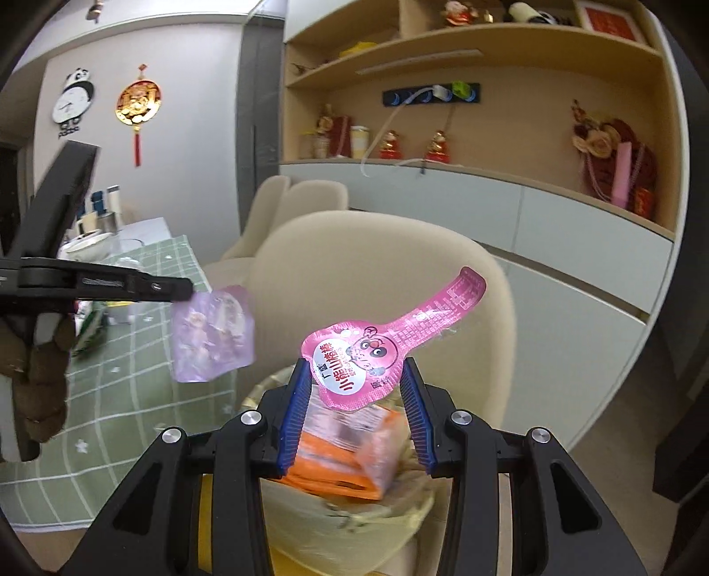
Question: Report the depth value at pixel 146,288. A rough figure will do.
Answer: 6 in

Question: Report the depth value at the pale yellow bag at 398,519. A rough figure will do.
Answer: 8 in

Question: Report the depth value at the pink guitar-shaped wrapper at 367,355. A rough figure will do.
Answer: 5 in

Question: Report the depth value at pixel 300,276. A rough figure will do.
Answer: 14 in

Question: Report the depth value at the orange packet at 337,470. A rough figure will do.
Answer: 9 in

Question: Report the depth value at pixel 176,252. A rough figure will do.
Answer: 22 in

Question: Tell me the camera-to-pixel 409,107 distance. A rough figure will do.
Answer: 38 in

